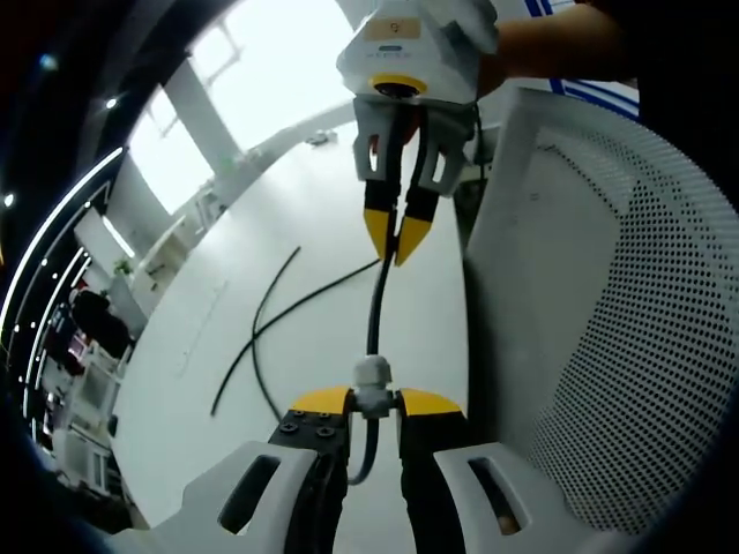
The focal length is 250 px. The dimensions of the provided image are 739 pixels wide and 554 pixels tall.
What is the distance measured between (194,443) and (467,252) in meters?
0.55

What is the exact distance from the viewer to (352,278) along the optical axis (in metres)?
0.38

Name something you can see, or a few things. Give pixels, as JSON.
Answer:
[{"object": "black cable", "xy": [375, 307]}, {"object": "white cable gland", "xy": [372, 376]}]

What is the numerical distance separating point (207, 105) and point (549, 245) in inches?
124.30

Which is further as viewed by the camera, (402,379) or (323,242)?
(323,242)

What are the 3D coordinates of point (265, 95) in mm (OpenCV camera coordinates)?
(-1084, -1845, 1759)

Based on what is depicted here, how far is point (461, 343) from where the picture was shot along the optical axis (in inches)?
9.83

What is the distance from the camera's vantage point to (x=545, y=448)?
0.13 meters

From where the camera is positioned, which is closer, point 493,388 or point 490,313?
point 493,388

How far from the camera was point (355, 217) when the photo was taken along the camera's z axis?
508mm

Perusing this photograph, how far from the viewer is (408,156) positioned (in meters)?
0.66

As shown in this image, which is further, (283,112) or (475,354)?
(283,112)

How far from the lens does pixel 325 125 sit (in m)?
2.04

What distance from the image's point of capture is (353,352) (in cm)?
29.3

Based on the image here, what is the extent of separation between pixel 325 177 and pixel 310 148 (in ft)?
2.45

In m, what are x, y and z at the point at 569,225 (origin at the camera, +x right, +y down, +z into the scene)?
(0.147, -0.040, 0.137)

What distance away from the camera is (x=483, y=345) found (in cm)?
24.5

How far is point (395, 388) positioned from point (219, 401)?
0.972ft
